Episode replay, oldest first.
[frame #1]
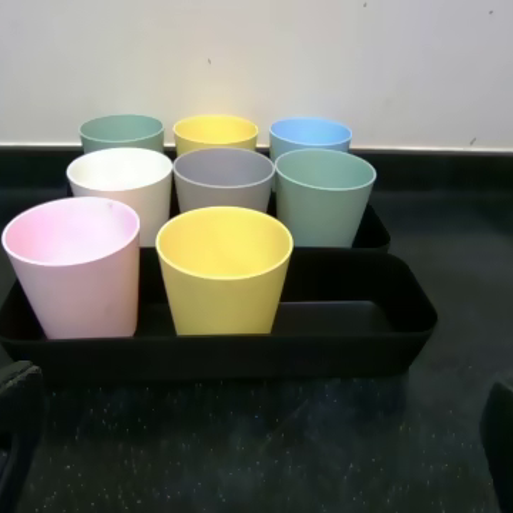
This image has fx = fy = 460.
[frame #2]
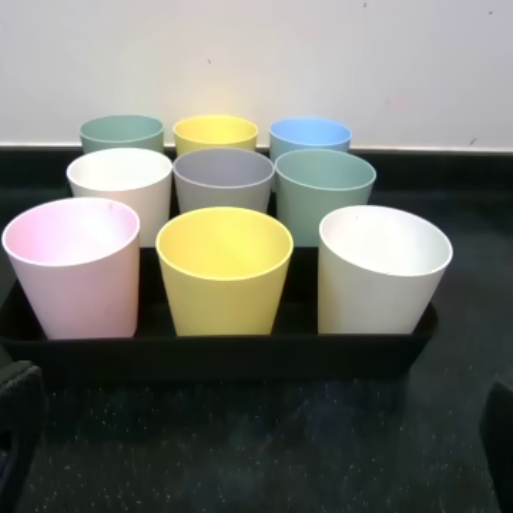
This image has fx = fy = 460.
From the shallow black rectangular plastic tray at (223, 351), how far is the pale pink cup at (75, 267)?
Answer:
About 95 millimetres apart.
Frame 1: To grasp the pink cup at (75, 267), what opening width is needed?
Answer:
It measures about 67 millimetres.
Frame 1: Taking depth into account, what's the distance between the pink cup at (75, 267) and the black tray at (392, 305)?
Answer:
Straight line: 219 millimetres.
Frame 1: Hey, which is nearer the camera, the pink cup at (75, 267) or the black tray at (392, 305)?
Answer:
The pink cup, it seems.
